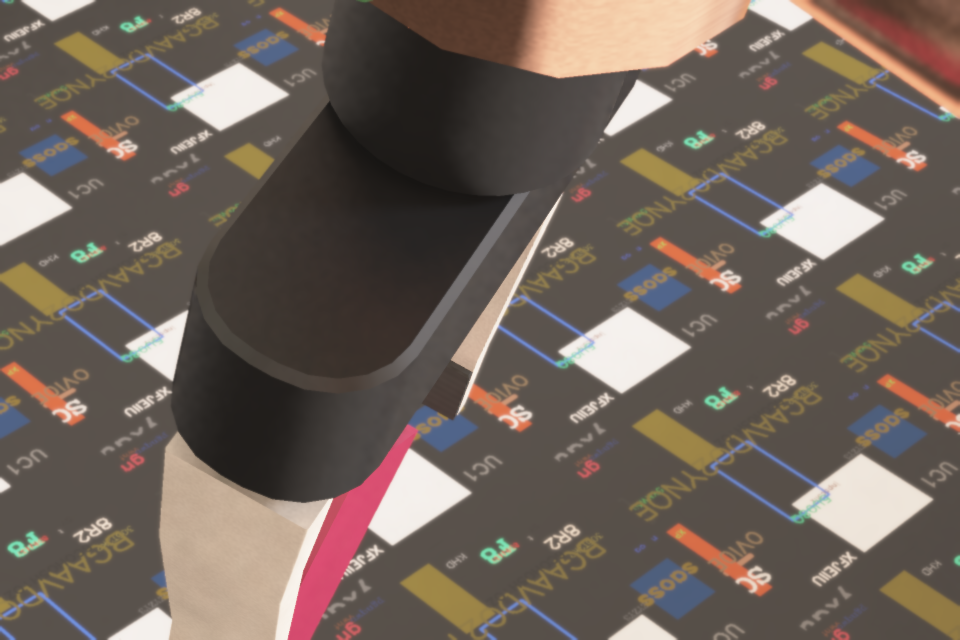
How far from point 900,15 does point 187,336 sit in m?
0.212

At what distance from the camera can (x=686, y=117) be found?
2590mm

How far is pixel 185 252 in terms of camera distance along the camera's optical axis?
2418 millimetres

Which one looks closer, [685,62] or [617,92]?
[617,92]

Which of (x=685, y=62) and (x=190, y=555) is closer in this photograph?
(x=190, y=555)

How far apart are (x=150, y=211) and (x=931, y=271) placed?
2.388 feet

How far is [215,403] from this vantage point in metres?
0.447

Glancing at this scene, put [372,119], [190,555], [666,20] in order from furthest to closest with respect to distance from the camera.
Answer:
[190,555] > [372,119] > [666,20]

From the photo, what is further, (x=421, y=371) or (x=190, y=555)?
(x=190, y=555)

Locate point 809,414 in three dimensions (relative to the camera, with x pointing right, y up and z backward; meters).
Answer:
(0.283, -0.081, -2.251)

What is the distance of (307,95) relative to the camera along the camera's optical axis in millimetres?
2614

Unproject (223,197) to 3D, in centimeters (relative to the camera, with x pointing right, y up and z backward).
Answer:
(-24.3, 11.6, -248.3)

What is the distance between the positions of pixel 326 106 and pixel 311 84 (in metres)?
2.176

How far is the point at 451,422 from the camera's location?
2.240 m

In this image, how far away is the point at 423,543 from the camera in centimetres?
212.7

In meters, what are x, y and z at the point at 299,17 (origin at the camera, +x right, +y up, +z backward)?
(-0.187, 0.314, -2.723)

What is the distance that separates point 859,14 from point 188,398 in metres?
0.210

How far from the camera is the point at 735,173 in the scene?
2518mm

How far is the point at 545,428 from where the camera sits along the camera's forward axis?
7.332ft

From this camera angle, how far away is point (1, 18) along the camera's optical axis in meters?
2.718

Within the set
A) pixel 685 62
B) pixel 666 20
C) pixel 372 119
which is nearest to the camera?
pixel 666 20

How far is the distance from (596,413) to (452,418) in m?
1.634
